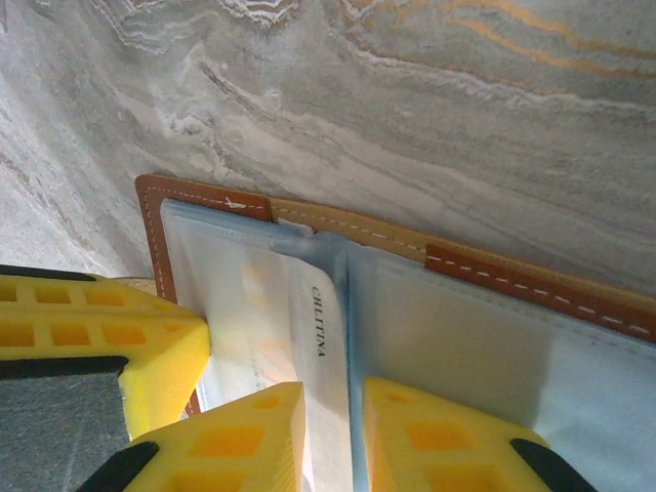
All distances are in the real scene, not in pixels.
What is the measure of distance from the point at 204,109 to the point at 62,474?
3.60 inches

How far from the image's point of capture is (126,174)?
5.44 inches

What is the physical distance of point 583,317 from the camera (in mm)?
66

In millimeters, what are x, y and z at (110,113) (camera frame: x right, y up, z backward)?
(-72, 44, -131)

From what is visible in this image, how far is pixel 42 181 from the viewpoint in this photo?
0.601ft

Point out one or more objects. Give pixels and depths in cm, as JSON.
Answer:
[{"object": "pale card", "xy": [320, 328], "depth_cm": 9.2}]

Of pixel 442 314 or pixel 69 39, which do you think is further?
pixel 69 39

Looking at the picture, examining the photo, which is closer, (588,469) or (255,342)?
(588,469)

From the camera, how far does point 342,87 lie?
8.0 centimetres

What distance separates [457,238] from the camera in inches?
3.04

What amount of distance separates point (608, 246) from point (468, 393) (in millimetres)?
39

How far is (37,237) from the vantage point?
0.697 ft

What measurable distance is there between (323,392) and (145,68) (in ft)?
0.333

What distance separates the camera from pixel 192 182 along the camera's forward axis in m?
0.116

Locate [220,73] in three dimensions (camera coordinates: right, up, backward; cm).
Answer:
(-2.6, 4.2, -9.7)

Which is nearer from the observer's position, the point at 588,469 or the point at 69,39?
the point at 588,469

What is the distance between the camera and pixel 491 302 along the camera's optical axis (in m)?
0.073
